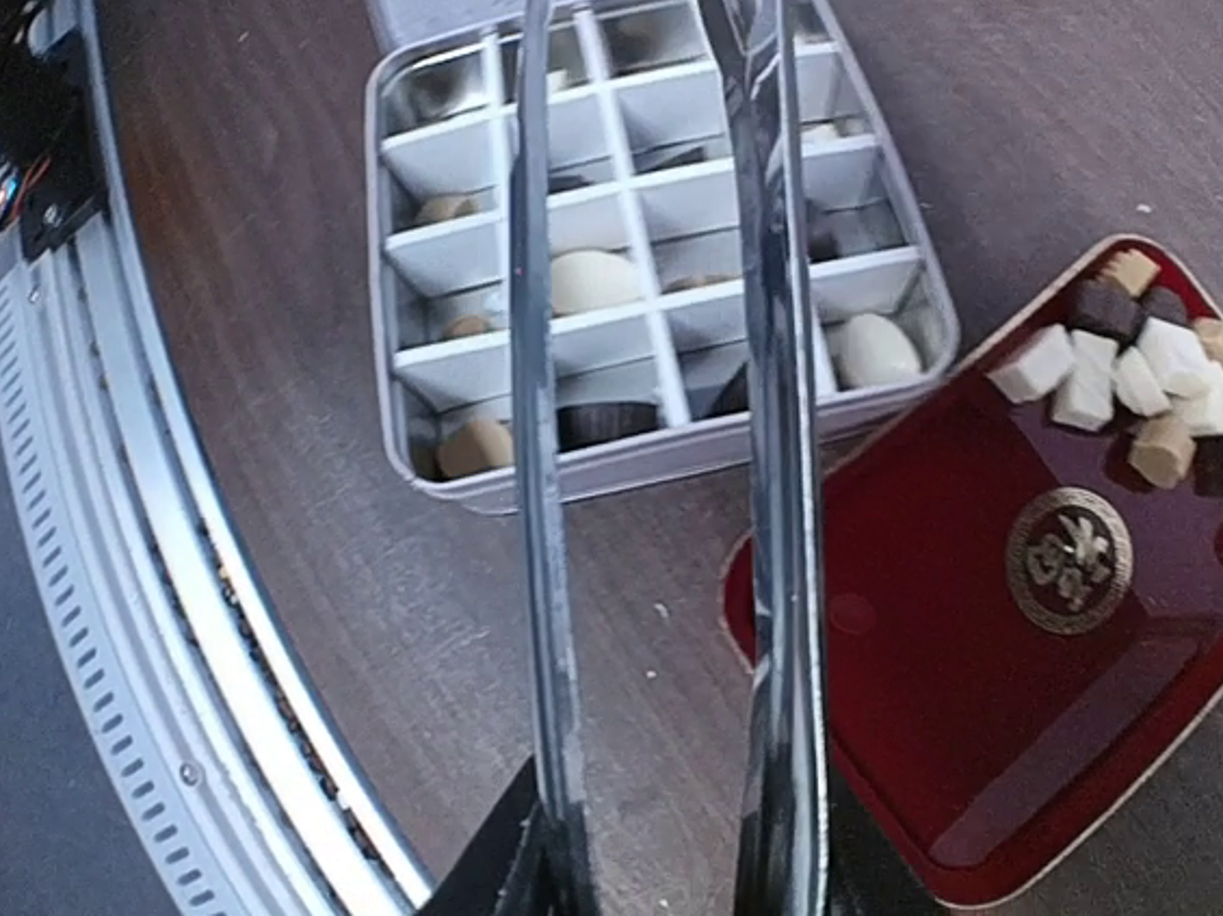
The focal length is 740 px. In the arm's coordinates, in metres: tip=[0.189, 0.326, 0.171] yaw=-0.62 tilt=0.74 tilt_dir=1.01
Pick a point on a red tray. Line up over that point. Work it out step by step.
Red tray: at (990, 733)
Where the gripper would land: (702, 691)
Offset right in the picture: about 0.104 m
Offset up in the picture: about -0.024 m
Picture right, in the arm's axes = (cos(yaw), sin(yaw)) = (cos(-0.62), sin(-0.62)) = (0.814, -0.581)
Picture up, in the arm's axes = (-sin(yaw), cos(yaw)) = (0.581, 0.814)
Move = offset right * picture right + offset up * picture up = 0.104 * (0.814, -0.581) + (-0.024) * (0.581, 0.814) = (0.071, -0.080) m
Goal = tip + move = (0.189, 0.326) + (0.071, -0.080) = (0.260, 0.246) m
Length of the move = sqrt(0.071^2 + (-0.080)^2) = 0.107 m
Lined up already (within 0.02 m)? 0.107 >= 0.02, so no
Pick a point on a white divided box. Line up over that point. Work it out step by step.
White divided box: at (643, 191)
Where the gripper would land: (702, 691)
Offset right in the picture: about -0.015 m
Offset up in the picture: about 0.165 m
Picture right, in the arm's axes = (cos(yaw), sin(yaw)) = (cos(-0.62), sin(-0.62)) = (0.814, -0.581)
Picture up, in the arm's axes = (-sin(yaw), cos(yaw)) = (0.581, 0.814)
Move = offset right * picture right + offset up * picture up = -0.015 * (0.814, -0.581) + 0.165 * (0.581, 0.814) = (0.084, 0.143) m
Goal = tip + move = (0.189, 0.326) + (0.084, 0.143) = (0.273, 0.469) m
Length of the move = sqrt(0.084^2 + 0.143^2) = 0.166 m
Lined up already (within 0.02 m)? 0.166 >= 0.02, so no
